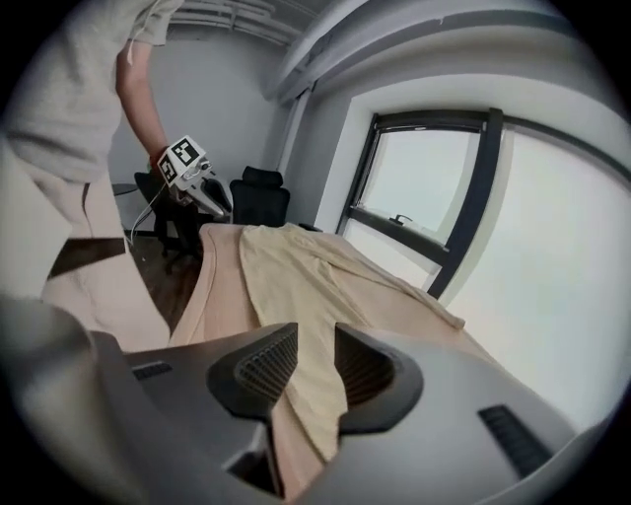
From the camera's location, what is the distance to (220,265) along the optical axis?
36.5 cm

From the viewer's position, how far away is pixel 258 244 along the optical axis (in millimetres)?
525

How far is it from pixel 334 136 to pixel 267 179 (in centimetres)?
66.3

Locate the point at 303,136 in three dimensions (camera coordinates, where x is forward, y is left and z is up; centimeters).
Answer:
(146.9, 14.0, 130.8)

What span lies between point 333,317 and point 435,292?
2.351 ft

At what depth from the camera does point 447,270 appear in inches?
24.57

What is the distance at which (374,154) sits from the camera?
3.539ft

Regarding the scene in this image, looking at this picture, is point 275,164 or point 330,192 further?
point 275,164

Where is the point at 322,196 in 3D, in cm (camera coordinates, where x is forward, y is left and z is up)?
(115.3, -6.1, 42.8)

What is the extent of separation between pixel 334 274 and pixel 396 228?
690mm

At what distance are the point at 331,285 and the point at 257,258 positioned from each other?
9.48 inches

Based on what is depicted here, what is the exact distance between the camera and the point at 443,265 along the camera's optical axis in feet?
2.134

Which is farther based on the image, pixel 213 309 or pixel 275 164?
pixel 275 164

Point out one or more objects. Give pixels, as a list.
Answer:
- hem (311,396)

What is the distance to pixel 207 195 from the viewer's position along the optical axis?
28.3 cm

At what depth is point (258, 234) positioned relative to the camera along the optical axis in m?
0.584

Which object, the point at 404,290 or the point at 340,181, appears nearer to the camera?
the point at 404,290

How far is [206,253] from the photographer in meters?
0.393
